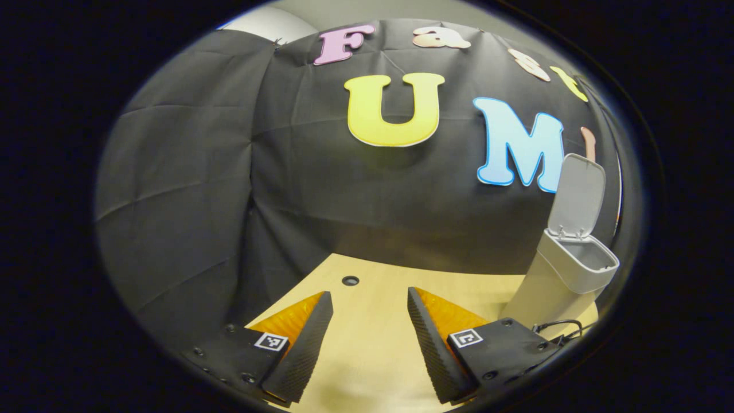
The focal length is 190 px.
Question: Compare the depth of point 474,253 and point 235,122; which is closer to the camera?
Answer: Measured from the camera, the closer of point 474,253 and point 235,122 is point 474,253.

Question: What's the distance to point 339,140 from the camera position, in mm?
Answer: From where the picture was taken, point 339,140 is about 559 mm away.

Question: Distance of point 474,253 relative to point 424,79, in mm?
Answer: The vector from point 424,79 to point 474,253 has a length of 679 mm.

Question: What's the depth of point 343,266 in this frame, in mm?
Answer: In camera coordinates, point 343,266 has a depth of 592 mm.

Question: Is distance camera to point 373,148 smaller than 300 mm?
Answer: no

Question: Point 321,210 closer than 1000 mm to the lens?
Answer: yes

